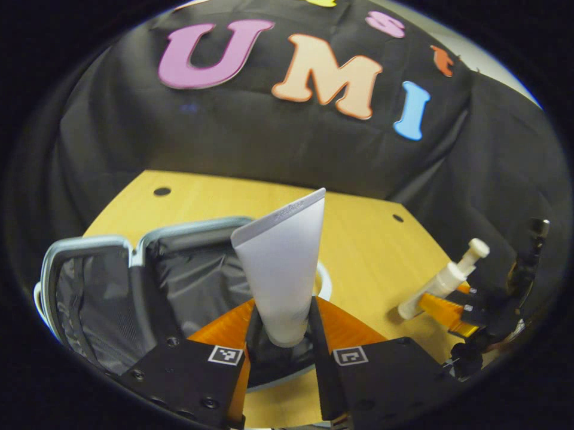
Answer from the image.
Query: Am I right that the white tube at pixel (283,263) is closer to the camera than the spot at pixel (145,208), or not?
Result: yes
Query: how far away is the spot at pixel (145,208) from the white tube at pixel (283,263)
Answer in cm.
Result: 47.4 centimetres
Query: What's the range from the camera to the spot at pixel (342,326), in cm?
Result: 8.9 centimetres
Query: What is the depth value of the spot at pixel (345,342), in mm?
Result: 72 millimetres
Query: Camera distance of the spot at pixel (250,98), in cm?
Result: 42.5 centimetres
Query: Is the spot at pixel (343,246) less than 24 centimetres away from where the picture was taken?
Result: no
